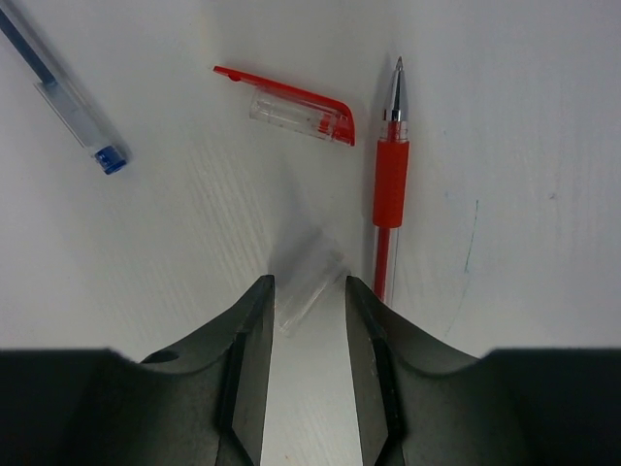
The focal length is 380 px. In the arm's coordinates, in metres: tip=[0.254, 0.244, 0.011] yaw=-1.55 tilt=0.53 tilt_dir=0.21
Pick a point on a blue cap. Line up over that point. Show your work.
Blue cap: pixel (111, 159)
Going straight down, the gripper lands at: (311, 281)
Error right in the picture ≈ -0.071 m
Error up in the picture ≈ 0.049 m
Picture right, in the arm's axes = (cos(yaw), sin(yaw)) = (cos(-1.55), sin(-1.55)) = (0.021, -1.000)
Picture up, in the arm's axes = (-sin(yaw), cos(yaw)) = (1.000, 0.021)
Move = error right · picture right + error up · picture up = -0.071 · (0.021, -1.000) + 0.049 · (1.000, 0.021) = (0.048, 0.072) m
Target = tip + move = (0.254, 0.244) + (0.048, 0.072) = (0.302, 0.316) m
Distance to move = √(0.048² + 0.072²) = 0.087 m
Lined up to begin with (within 0.02 m)? 0.087 ≥ 0.02, so no
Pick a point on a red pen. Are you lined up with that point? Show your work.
Red pen: pixel (393, 145)
Going straight down, the gripper lands at: (311, 281)
Error right in the picture ≈ 0.029 m
Error up in the picture ≈ 0.054 m
Picture right, in the arm's axes = (cos(yaw), sin(yaw)) = (cos(-1.55), sin(-1.55)) = (0.021, -1.000)
Picture up, in the arm's axes = (-sin(yaw), cos(yaw)) = (1.000, 0.021)
Move = error right · picture right + error up · picture up = 0.029 · (0.021, -1.000) + 0.054 · (1.000, 0.021) = (0.055, -0.028) m
Target = tip + move = (0.254, 0.244) + (0.055, -0.028) = (0.309, 0.216) m
Distance to move = √(0.055² + (-0.028)²) = 0.062 m
Lined up (within 0.02 m)? 0.062 ≥ 0.02, so no
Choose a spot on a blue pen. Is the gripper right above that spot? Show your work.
Blue pen: pixel (56, 89)
Going straight down, the gripper lands at: (311, 281)
Error right in the picture ≈ -0.086 m
Error up in the picture ≈ 0.074 m
Picture right, in the arm's axes = (cos(yaw), sin(yaw)) = (cos(-1.55), sin(-1.55)) = (0.021, -1.000)
Picture up, in the arm's axes = (-sin(yaw), cos(yaw)) = (1.000, 0.021)
Move = error right · picture right + error up · picture up = -0.086 · (0.021, -1.000) + 0.074 · (1.000, 0.021) = (0.072, 0.088) m
Target = tip + move = (0.254, 0.244) + (0.072, 0.088) = (0.326, 0.332) m
Distance to move = √(0.072² + 0.088²) = 0.114 m
Lined up (within 0.02 m)? 0.114 ≥ 0.02, so no
